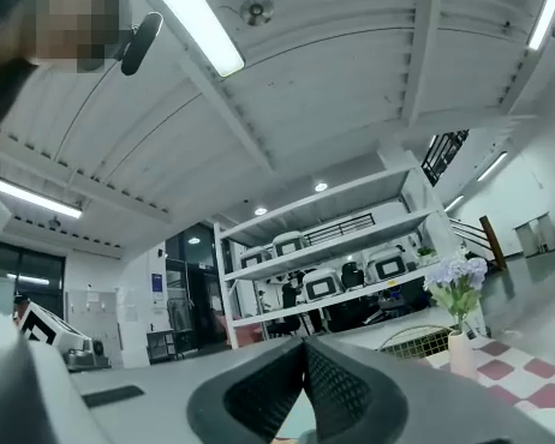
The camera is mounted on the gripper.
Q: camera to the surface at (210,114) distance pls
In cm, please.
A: Close to 173.6cm.
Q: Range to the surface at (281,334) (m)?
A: Maybe 2.690m.
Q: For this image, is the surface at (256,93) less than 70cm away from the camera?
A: no
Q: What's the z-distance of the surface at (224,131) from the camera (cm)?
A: About 195.7cm from the camera.
